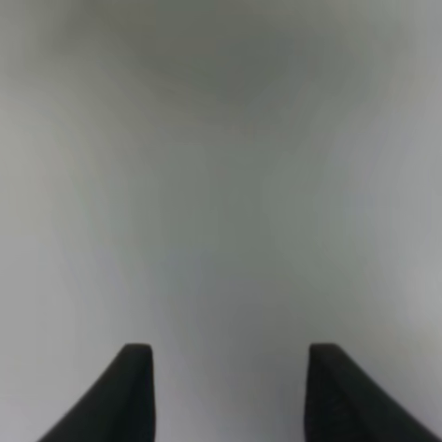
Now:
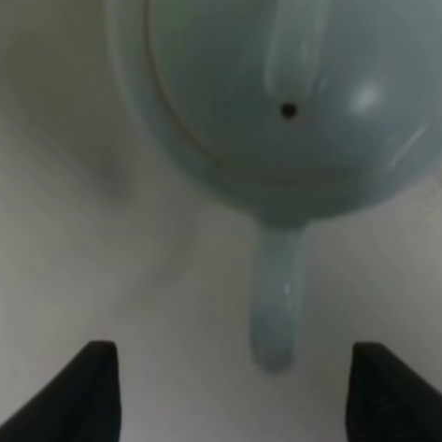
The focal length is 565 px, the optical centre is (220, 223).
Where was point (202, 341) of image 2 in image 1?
[121, 95]
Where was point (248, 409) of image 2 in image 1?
[149, 158]
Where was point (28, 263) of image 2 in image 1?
[3, 20]
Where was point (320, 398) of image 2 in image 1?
[204, 151]
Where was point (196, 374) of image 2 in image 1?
[114, 124]
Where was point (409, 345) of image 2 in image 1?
[270, 106]
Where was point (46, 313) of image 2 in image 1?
[10, 63]
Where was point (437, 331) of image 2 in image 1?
[290, 95]
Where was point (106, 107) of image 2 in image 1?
out of view
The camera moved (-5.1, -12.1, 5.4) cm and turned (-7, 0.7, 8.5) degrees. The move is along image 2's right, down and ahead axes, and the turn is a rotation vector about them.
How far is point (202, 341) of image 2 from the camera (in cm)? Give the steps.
Same point in image 1: (121, 95)
Lens distortion: small
Corrected for the turn = (121, 95) rotated by (7, -0.7, -8.5) degrees = (87, 37)
Parallax in y = 37 − 341 = -304 px
Pixels from centre = 37 − 223 = -186 px
Depth = (focal length × move down − pixels from centre × move ahead) / parallax = (565 × (-12.1) − (-186) × 5.4) / (-304) = (-6836.5 − (-1004.4)) / (-304) = -5832.1 / (-304) = 19.2 cm
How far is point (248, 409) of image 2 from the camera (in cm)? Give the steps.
Same point in image 1: (149, 158)
Lens distortion: small
Corrected for the turn = (149, 158) rotated by (7, -0.7, -8.5) degrees = (126, 99)
Parallax in y = 99 − 409 = -310 px
Pixels from centre = 99 − 223 = -124 px
Depth = (focal length × move down − pixels from centre × move ahead) / parallax = (565 × (-12.1) − (-124) × 5.4) / (-310) = (-6836.5 − (-669.6)) / (-310) = -6166.9 / (-310) = 19.9 cm
